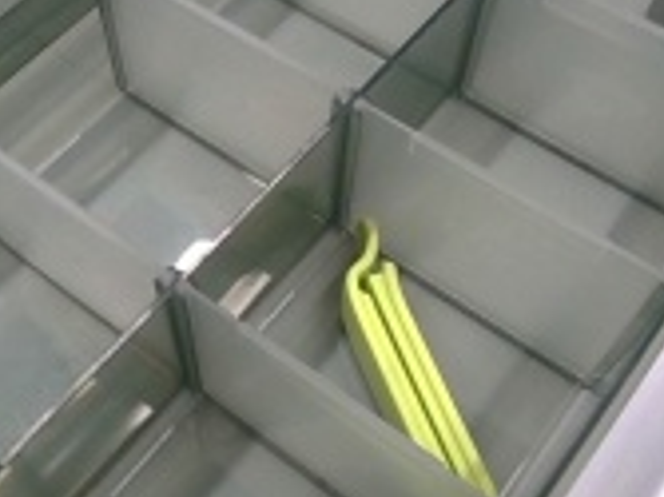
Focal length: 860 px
Which object has the greater depth, the spot at pixel (487, 57) or the spot at pixel (141, 439)? Answer in a sentence.
Of the spot at pixel (487, 57) and the spot at pixel (141, 439), the camera is farther from the spot at pixel (487, 57).

Give me the range from the camera to the spot at pixel (268, 153). Measure in centimeters. Tell me briefly.
The spot at pixel (268, 153) sits 18.9 centimetres from the camera.

What's the z-distance of the spot at pixel (554, 256) from the camera, in centimeters? Answer in a sentence.
The estimated depth of the spot at pixel (554, 256) from the camera is 15.3 centimetres.

For this image, is the spot at pixel (332, 176) less than 42 centimetres away from the camera? Return a boolean.
True

Find the depth of the spot at pixel (316, 316). Measure in centimeters. Answer in a sentence.
The spot at pixel (316, 316) lies at roughly 18.0 centimetres from the camera.

How far back from the lens is the spot at pixel (145, 240), in centimeters? Use a full sentence.
The distance from the camera to the spot at pixel (145, 240) comes out to 18.7 centimetres.

Please estimate how far the spot at pixel (141, 439) lies from the spot at pixel (332, 176). Measure in centimeters. Answer in a sentence.
distance from the spot at pixel (141, 439) to the spot at pixel (332, 176) is roughly 6.3 centimetres

